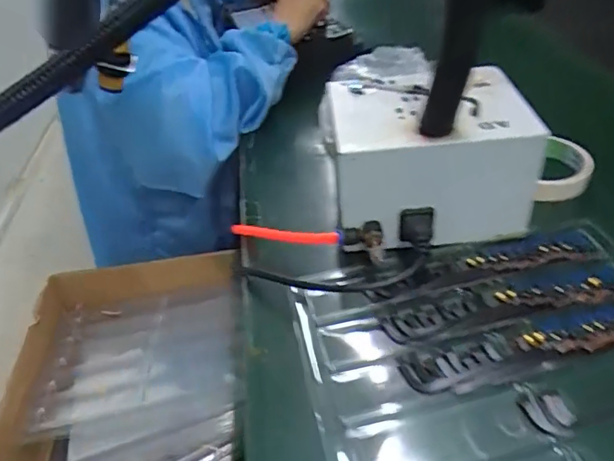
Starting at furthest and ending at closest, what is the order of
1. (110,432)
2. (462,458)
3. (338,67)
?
(338,67) > (110,432) > (462,458)

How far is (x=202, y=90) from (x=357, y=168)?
11.71 inches

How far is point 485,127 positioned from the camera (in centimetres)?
38.7

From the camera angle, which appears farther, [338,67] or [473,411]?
[338,67]

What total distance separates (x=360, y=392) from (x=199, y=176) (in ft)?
1.212

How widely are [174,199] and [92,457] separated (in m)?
0.358

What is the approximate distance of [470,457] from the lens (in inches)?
11.65

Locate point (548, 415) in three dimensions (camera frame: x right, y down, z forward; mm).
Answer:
(150, 114, 311)

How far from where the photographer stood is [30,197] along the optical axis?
1.121 m

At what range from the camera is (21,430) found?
56.1cm

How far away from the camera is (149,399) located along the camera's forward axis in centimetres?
58.0

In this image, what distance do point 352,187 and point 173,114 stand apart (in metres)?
0.280

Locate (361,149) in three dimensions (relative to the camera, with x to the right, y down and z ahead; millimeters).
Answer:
(41, -61, 379)

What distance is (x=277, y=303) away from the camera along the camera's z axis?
0.411m

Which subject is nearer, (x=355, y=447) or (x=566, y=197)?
(x=355, y=447)

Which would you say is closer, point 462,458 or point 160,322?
point 462,458

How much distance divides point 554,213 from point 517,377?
18.6 centimetres

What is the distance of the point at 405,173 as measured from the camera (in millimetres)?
391

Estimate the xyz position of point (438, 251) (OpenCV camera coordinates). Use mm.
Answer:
(111, 18, 424)

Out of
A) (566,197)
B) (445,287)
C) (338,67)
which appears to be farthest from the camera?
(338,67)

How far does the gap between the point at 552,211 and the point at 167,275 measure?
1.678ft

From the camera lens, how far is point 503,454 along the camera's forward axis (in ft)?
0.971

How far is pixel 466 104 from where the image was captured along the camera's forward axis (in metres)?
0.399
